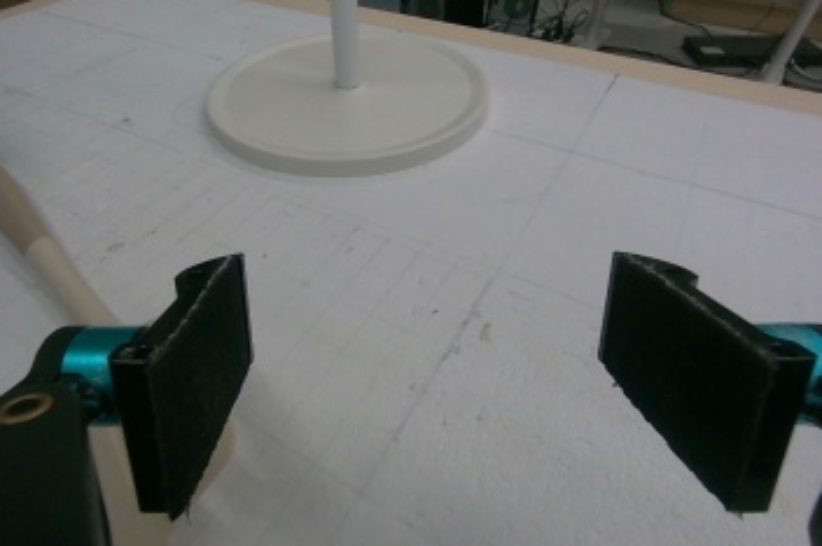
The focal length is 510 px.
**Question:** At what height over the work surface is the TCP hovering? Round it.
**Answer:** The tool tip's height over the work surface is 10 centimeters.

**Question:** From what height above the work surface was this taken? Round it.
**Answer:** The lens's height over the work surface is 18 centimeters.

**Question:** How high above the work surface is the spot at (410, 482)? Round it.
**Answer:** The spot at (410, 482) is 0 centimeters above the work surface.

